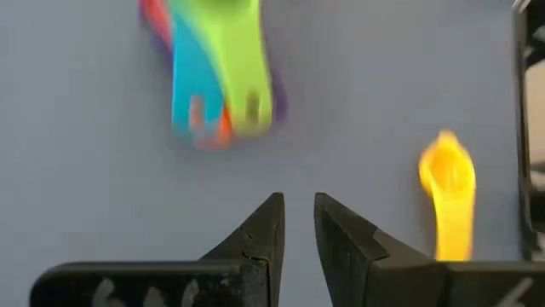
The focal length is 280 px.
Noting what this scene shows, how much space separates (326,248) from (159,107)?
0.19 metres

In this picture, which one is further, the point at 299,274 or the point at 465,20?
the point at 465,20

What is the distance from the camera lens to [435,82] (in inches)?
12.73

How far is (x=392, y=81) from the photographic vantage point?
0.996 ft

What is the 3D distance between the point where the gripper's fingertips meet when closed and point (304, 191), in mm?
142

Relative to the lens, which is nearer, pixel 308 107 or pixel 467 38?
pixel 308 107

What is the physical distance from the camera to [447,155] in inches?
11.31

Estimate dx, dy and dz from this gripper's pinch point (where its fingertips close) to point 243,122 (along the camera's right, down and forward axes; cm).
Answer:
(-3.3, -4.4, 9.2)

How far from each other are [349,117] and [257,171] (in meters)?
0.11

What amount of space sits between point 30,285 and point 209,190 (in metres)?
0.13

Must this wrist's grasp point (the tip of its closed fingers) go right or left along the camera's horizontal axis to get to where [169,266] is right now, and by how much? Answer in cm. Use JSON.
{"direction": "left", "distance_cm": 2.4}

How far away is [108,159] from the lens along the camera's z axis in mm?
215

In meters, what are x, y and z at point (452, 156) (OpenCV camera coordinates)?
(0.186, 0.000, 0.286)

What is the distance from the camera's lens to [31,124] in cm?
20.7

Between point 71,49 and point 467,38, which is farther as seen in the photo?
point 467,38

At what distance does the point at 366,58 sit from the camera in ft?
0.99

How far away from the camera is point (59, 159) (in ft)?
0.68

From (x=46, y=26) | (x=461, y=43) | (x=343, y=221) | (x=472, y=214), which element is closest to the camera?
(x=343, y=221)

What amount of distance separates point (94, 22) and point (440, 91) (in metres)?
0.36

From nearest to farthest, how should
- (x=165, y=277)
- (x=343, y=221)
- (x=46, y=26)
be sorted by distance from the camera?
(x=165, y=277)
(x=343, y=221)
(x=46, y=26)

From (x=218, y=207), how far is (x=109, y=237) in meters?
0.08

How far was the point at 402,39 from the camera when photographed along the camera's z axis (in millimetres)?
325

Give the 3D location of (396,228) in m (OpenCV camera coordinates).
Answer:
(0.118, 0.069, 0.266)

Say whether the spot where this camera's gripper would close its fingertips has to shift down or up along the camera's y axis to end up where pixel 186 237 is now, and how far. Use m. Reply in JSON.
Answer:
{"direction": "down", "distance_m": 0.045}

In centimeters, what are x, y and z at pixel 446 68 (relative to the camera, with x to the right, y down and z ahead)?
(21.1, -10.8, 33.6)

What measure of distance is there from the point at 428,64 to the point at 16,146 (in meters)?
0.41

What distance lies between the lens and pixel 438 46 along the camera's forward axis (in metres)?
0.34
